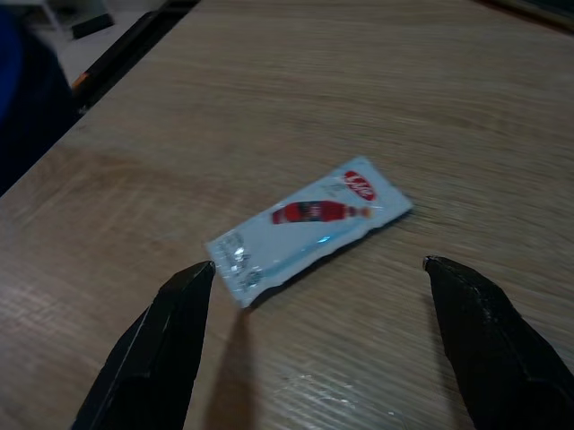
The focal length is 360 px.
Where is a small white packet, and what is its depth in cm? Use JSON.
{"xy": [353, 201], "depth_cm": 15.2}
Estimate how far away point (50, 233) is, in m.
0.17
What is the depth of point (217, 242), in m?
0.15
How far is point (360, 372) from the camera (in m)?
0.12
